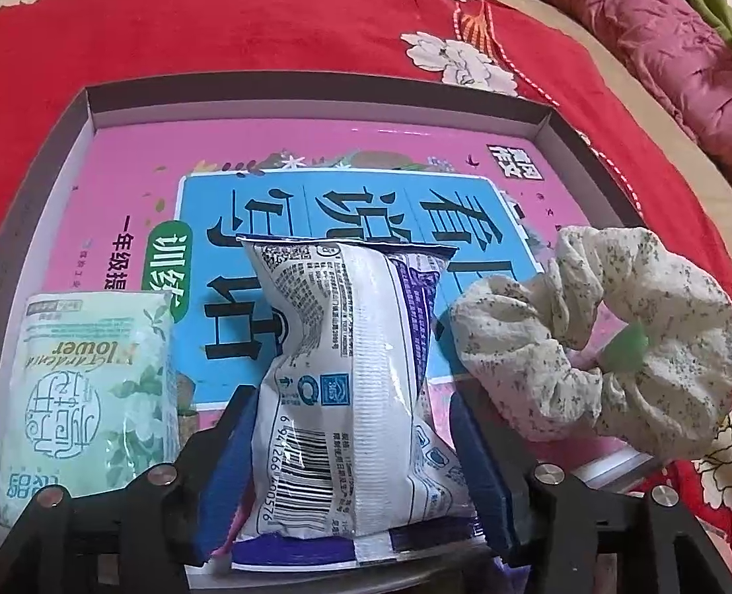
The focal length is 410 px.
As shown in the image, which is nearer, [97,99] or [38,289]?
[38,289]

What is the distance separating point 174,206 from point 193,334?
6.6cm

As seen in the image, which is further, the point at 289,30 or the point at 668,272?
the point at 289,30

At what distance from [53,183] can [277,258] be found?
0.126 m

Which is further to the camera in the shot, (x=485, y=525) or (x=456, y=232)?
(x=456, y=232)

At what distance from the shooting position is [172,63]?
0.219 metres

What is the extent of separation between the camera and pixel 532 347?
0.130m

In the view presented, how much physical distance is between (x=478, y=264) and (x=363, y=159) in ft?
0.269

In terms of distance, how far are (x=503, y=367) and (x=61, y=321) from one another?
0.143 metres

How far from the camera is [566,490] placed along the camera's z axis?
68 mm

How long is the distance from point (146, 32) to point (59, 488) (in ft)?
1.029

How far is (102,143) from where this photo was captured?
17.5 centimetres

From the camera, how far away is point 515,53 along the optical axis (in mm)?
351

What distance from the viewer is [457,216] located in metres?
0.198

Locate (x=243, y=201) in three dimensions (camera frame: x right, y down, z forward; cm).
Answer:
(-5.5, -4.3, 17.5)

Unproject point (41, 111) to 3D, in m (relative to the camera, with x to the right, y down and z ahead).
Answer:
(-0.197, -0.112, 0.170)

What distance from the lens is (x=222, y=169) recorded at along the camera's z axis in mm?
183

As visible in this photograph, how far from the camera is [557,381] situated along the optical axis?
0.407 ft

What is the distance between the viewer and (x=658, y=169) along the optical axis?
314 millimetres

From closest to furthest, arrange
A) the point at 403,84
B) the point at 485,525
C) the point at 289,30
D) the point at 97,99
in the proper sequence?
the point at 485,525 → the point at 97,99 → the point at 403,84 → the point at 289,30

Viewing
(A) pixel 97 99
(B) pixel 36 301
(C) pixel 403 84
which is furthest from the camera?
(C) pixel 403 84

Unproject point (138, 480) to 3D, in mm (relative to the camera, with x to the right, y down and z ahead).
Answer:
(-47, 38, 69)

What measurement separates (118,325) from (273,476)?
0.061m
